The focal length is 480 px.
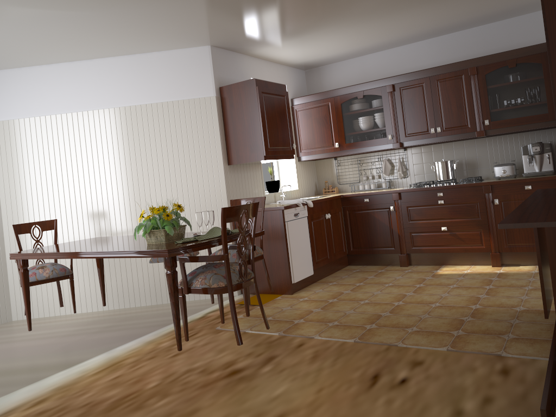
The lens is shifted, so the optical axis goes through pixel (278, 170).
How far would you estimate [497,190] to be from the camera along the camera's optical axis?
179 inches

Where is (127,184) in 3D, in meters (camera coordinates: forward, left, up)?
(4.67, 1.46, -0.14)

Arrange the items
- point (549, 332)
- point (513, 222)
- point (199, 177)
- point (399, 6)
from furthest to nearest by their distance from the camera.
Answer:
point (199, 177)
point (399, 6)
point (549, 332)
point (513, 222)

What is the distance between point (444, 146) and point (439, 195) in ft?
2.58

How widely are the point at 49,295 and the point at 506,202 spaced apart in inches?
176

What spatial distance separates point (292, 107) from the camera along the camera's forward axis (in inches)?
231

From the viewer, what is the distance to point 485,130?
185 inches

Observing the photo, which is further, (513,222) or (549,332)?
(549,332)

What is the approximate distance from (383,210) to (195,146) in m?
2.11

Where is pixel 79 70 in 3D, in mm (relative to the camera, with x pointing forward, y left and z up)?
(4716, 1955, 981)

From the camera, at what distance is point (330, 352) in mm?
2869

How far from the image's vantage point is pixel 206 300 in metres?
4.59

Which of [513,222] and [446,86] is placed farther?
[446,86]

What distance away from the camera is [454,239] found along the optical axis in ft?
15.7

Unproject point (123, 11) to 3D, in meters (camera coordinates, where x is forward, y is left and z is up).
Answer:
(3.60, 1.16, 1.19)

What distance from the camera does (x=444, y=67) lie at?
16.1ft

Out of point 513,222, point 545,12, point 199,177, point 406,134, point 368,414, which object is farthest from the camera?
point 406,134

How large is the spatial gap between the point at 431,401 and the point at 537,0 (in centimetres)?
390

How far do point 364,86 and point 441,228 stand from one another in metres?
1.76

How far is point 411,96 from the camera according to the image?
5.08 meters

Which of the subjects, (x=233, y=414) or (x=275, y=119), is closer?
(x=233, y=414)

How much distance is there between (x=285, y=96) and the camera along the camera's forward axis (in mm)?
4915

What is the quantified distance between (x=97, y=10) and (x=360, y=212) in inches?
130
